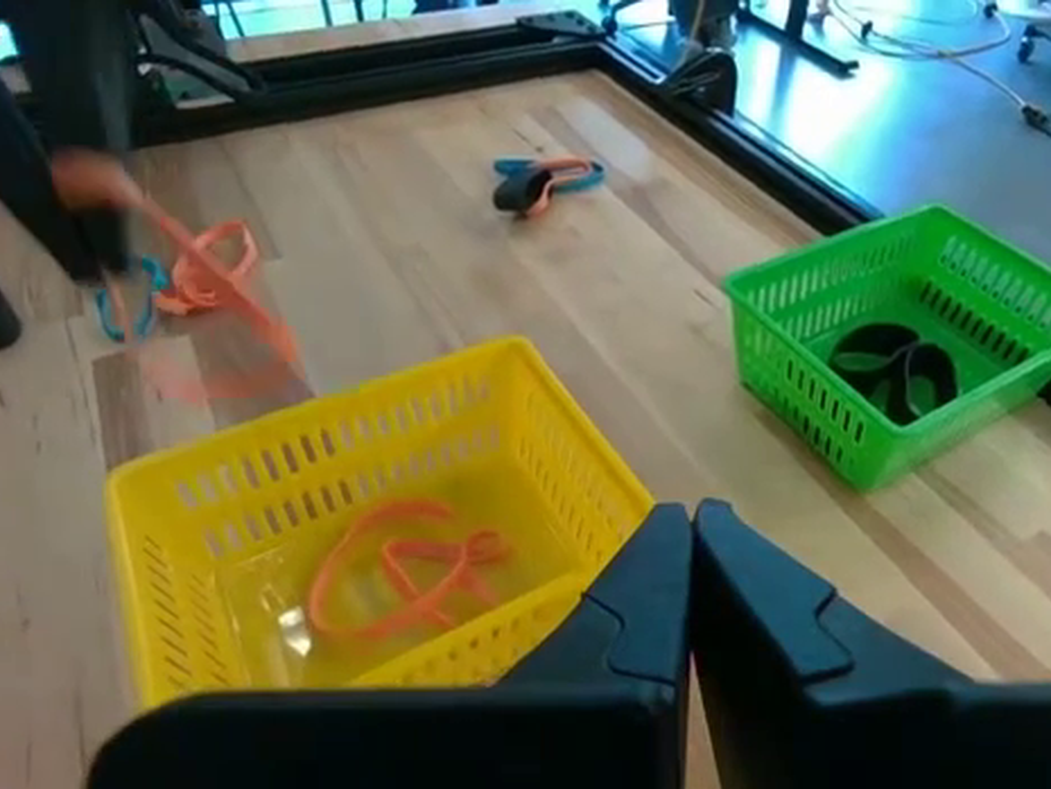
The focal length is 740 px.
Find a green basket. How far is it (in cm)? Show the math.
Position in the image: (975, 285)
Opposite edges: (763, 404), (1030, 257)
Size in pixels = √((1030 - 763)² + (404 - 257)²) = 305 px
True size ≈ 15.3 cm
Distance from the camera = focal length · true size / size in pixels = 740 · 15.3 / 305 = 37.1 cm
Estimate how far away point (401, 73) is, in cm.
57.3
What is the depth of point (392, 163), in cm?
50.3
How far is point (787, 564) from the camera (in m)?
0.082
